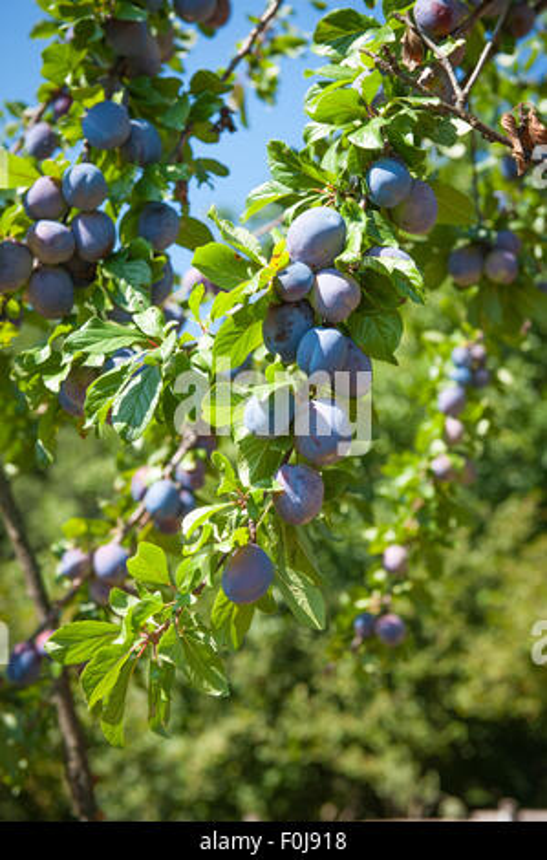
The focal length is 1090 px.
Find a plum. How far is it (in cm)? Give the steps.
Position in the image: (322, 432)
Endpoints: (315, 401), (328, 463)
Apparent span = √((328 − 315)² + (463 − 401)²) = 63 px
Physical span ≈ 3.6 cm
Depth = focal length × physical span / apparent span = 1090 × 3.6 / 63 = 62.3 cm
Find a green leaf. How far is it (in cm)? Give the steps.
Position in the image: (116, 707)
Endpoints: (110, 743), (132, 655)
Apparent span = √((132 − 110)² + (743 − 655)²) = 91 px
Physical span ≈ 5.4 cm
Depth = focal length × physical span / apparent span = 1090 × 5.4 / 91 = 64.7 cm
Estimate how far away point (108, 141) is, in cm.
83.3
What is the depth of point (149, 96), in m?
0.903
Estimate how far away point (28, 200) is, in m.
0.798
